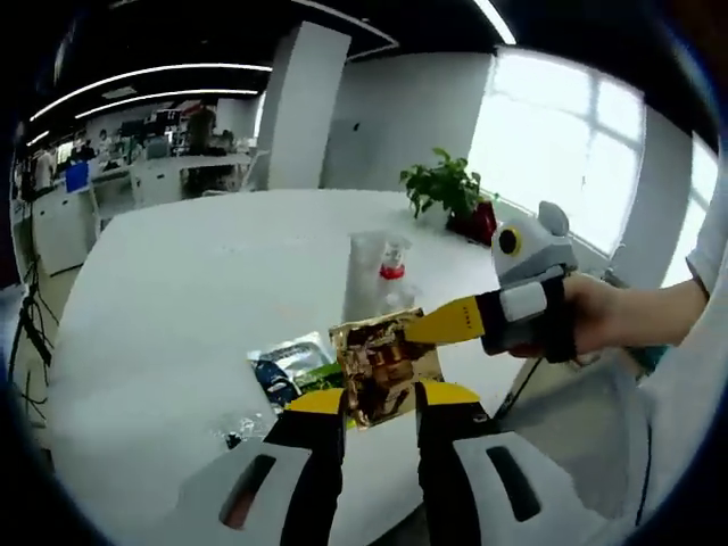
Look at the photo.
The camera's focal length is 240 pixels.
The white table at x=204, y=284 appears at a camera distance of 398 millimetres.
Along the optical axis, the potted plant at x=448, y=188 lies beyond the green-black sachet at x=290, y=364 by 587 millimetres.
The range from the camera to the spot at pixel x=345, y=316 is 325 millimetres.
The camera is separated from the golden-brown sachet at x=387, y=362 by 140 millimetres.
